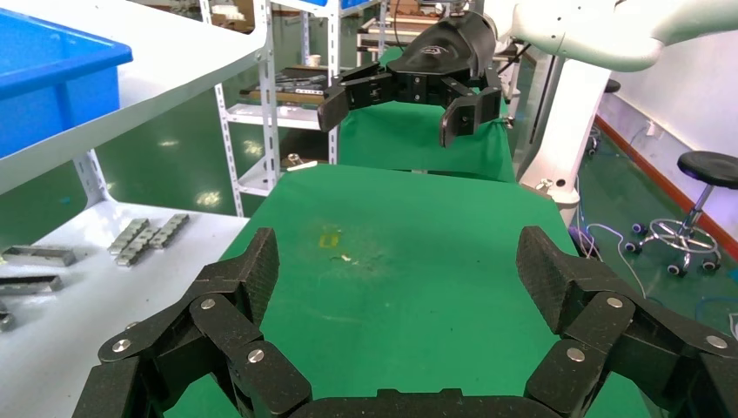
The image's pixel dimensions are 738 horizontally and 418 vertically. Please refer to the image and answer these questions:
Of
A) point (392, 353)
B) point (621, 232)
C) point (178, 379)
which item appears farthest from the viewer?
point (621, 232)

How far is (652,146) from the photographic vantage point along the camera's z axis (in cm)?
302.8

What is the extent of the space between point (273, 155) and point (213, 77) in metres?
0.288

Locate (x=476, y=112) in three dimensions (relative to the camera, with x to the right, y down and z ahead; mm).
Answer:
(76, -72, 270)

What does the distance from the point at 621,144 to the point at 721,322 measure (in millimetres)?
2061

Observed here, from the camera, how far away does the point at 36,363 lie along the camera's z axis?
21.45 inches

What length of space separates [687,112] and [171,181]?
3.633 m

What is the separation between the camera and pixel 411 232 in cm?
70.0

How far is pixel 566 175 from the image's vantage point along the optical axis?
1801 mm

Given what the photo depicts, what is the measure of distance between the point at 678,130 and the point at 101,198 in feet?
11.542

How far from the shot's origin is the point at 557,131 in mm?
1721

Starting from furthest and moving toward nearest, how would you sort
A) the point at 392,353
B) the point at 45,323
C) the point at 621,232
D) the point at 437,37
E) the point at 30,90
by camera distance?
the point at 621,232 → the point at 45,323 → the point at 392,353 → the point at 437,37 → the point at 30,90

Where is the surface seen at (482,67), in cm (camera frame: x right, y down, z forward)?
(10.7, -13.9, 35.9)

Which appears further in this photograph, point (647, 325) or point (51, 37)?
point (51, 37)

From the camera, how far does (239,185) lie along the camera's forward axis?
66.93 inches

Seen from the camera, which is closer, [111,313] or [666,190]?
[111,313]

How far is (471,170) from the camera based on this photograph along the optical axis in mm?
1424

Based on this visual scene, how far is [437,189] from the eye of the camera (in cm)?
84.0

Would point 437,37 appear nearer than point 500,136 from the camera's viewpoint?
Yes

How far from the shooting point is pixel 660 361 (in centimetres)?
9.7

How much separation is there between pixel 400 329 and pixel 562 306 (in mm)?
415

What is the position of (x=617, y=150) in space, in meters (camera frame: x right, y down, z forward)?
(2.275, -0.583, 3.452)

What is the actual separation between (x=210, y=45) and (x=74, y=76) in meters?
0.346
